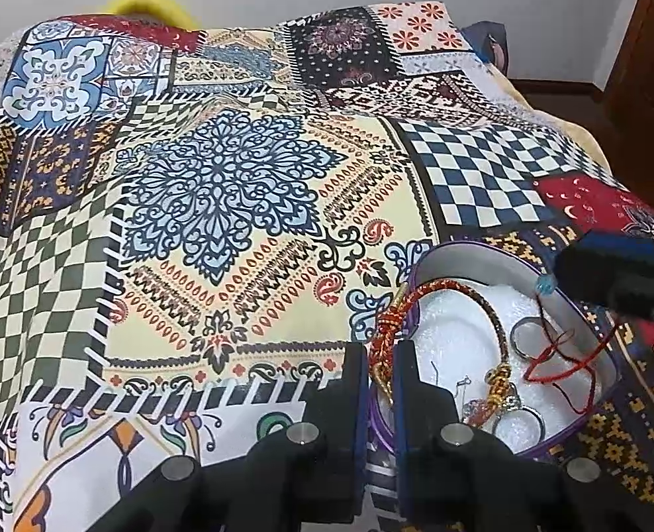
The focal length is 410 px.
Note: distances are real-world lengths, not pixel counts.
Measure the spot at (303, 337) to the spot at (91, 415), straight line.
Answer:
10 cm
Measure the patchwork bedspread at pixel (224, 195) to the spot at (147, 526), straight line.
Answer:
18 cm
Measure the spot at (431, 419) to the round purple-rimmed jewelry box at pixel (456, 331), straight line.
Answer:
8 cm
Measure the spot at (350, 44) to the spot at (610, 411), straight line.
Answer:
56 cm
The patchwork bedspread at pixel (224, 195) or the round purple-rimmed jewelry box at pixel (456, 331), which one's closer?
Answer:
the round purple-rimmed jewelry box
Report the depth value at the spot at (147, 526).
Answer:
6 cm
